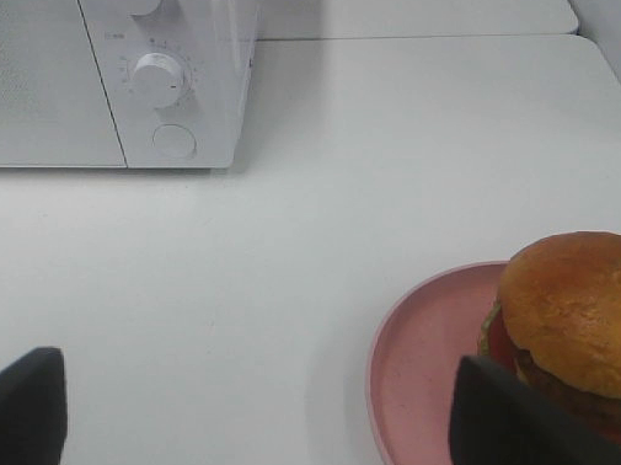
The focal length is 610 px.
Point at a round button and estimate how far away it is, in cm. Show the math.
Position in the image: (172, 139)
Endpoints: (154, 141), (194, 141)
Size in the image = 194 - 154 = 40 px
Real size ~ 3.4 cm
Depth = focal length * real size / size in the image = 610 * 3.4 / 40 = 51.9 cm
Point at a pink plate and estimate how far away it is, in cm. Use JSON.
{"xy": [429, 330], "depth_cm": 38.9}
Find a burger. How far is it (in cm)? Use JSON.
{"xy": [572, 324], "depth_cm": 26.9}
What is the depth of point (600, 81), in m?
0.59
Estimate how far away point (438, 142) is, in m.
0.54
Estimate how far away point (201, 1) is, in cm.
42.1
